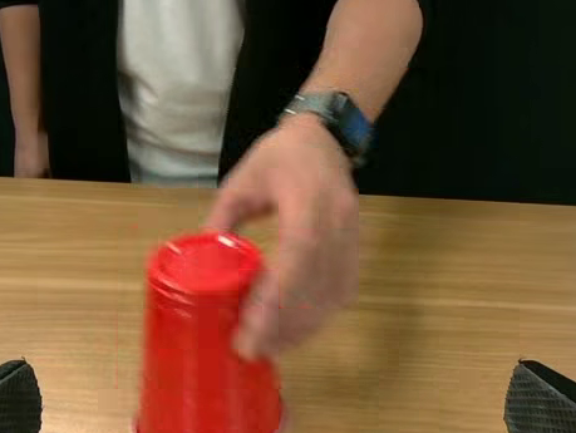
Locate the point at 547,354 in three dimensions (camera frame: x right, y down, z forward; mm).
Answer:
(199, 106, 379)

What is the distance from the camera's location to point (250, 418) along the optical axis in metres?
0.265

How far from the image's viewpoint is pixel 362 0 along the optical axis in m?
0.416

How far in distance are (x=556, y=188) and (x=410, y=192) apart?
27.2cm

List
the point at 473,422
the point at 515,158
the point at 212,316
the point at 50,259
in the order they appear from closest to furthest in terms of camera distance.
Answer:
1. the point at 212,316
2. the point at 473,422
3. the point at 50,259
4. the point at 515,158

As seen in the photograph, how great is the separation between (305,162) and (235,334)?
0.345ft

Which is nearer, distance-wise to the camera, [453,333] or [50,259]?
[453,333]

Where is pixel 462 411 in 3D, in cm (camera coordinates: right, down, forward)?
(11.5, 12.8, 32.5)

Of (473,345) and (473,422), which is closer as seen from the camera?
(473,422)

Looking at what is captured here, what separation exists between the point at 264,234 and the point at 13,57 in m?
0.464

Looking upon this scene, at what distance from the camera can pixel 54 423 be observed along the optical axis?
0.296 meters

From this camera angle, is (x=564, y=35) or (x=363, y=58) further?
(x=564, y=35)

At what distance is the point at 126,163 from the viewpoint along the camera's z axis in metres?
0.678

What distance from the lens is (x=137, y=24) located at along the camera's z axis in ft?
1.939

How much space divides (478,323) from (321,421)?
0.174 meters

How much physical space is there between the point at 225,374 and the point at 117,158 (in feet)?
1.645

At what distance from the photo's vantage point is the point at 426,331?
39.6 cm

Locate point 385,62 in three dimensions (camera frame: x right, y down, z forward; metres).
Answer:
(0.078, -0.123, 0.390)

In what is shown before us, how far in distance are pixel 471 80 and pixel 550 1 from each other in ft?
0.523

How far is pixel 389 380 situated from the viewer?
0.346 meters

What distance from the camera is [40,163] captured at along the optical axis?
2.338 feet

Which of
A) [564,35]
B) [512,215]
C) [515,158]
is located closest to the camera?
[512,215]

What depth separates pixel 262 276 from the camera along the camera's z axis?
242mm
